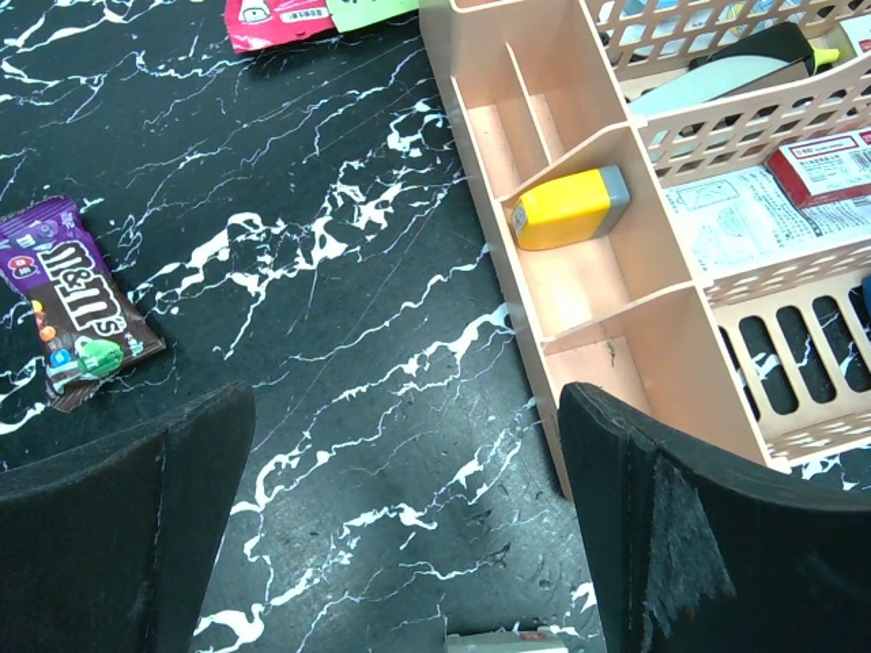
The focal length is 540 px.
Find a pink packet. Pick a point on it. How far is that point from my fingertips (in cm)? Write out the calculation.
Where the fingertips would meet: at (407, 391), depth ≈ 14.9 cm
Pink packet: at (259, 23), depth ≈ 34.4 cm
Forward = object depth - fingertip depth = 34.4 - 14.9 = 19.5 cm
Right of the fingertips ≈ -10.7 cm
Down from the fingertips ≈ -21.7 cm
Straight-line distance = √(forward² + right² + down²) = √(19.5² + (-10.7)² + (-21.7)²) = 31.1 cm
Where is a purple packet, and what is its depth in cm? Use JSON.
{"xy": [91, 329], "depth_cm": 27.9}
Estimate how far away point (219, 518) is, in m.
0.123
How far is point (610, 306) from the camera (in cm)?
28.8
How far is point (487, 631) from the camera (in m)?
0.271
